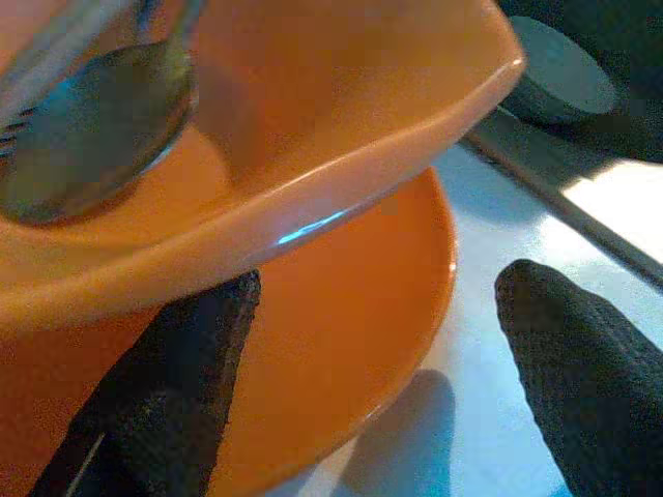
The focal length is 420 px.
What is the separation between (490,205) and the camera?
0.162 meters

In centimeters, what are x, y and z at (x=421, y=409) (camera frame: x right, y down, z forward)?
(2.2, 4.2, 10.9)

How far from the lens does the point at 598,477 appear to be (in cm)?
6.3

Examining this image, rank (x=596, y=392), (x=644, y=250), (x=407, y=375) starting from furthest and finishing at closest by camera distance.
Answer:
(x=644, y=250) > (x=407, y=375) > (x=596, y=392)

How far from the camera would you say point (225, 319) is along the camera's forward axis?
71mm

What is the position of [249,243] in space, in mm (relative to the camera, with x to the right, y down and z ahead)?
(-12, -1, 59)

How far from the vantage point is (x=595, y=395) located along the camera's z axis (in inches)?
2.52

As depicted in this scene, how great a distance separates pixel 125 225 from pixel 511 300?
95 mm

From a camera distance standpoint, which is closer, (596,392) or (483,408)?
(596,392)

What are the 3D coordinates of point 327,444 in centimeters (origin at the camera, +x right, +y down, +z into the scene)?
(-0.1, 3.8, 8.1)

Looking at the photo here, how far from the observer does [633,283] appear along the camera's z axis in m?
0.153

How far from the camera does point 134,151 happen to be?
0.107 m

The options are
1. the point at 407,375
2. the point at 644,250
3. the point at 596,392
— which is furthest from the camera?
the point at 644,250

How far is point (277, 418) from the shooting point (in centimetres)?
8.1

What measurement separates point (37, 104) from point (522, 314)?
4.95 inches

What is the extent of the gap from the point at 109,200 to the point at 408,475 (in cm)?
10.4

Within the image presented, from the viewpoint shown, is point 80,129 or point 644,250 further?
point 644,250

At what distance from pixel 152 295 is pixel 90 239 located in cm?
5.5

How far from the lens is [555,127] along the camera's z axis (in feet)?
0.649

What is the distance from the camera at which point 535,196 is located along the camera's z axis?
169mm

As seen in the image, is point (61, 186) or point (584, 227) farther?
point (584, 227)

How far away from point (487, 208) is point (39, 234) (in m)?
0.144

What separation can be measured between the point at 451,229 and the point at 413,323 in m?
0.030
